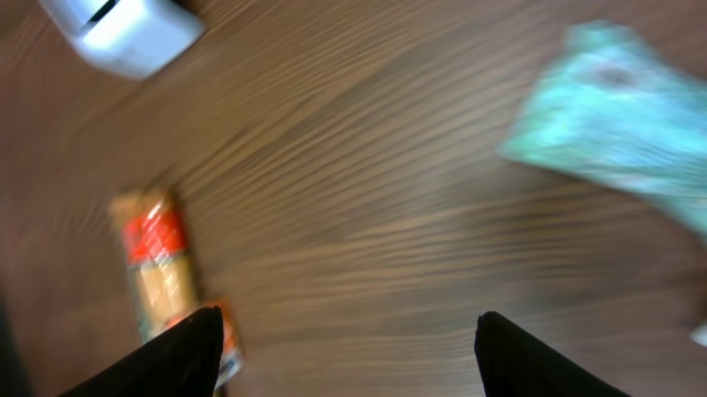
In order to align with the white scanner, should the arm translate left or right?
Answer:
left
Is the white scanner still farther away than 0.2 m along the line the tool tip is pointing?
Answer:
yes
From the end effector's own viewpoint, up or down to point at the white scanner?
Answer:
up
